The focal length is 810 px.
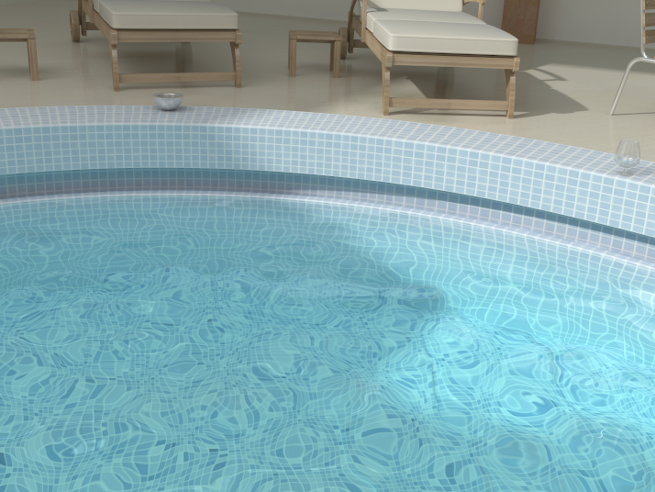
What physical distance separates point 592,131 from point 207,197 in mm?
2012

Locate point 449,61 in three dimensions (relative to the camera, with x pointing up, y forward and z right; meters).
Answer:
(0.98, 4.23, 0.65)

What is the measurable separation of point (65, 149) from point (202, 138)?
58cm

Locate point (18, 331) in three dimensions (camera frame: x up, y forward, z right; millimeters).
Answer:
(-259, 2542, -935)

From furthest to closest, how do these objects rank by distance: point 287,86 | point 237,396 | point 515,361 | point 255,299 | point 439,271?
point 287,86 → point 439,271 → point 255,299 → point 515,361 → point 237,396

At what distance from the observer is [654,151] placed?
3842mm

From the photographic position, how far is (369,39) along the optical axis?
4.83 metres

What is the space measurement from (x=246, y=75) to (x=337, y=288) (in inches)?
103

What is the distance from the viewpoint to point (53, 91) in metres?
4.47

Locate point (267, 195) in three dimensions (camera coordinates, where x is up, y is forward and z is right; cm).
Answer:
(23, 377, -28)

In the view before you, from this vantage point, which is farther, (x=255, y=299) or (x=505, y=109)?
(x=505, y=109)

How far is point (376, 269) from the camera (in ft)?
10.1

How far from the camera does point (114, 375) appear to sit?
2329mm

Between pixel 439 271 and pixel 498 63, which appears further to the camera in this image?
pixel 498 63

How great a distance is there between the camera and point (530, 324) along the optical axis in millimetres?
2695

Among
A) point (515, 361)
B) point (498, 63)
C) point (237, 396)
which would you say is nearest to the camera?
point (237, 396)

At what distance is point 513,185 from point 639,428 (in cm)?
144

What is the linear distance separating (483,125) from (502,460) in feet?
8.18

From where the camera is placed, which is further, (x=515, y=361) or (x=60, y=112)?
(x=60, y=112)

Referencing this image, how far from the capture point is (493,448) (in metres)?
2.06

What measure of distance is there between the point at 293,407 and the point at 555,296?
1.17 metres

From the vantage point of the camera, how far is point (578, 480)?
1.96 m

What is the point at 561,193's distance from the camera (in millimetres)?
3294
